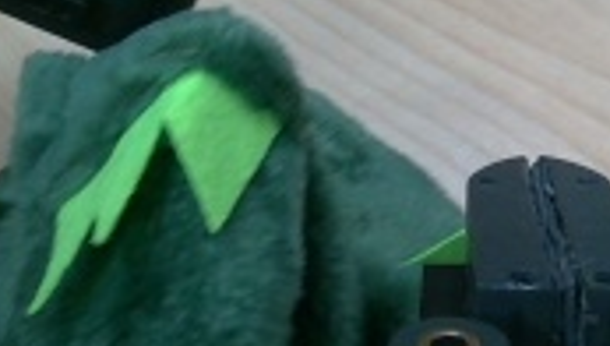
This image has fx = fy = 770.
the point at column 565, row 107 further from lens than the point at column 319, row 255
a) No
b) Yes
b
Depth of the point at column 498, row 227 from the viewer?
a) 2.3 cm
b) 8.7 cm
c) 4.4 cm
b
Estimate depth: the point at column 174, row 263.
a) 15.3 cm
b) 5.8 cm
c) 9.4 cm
c
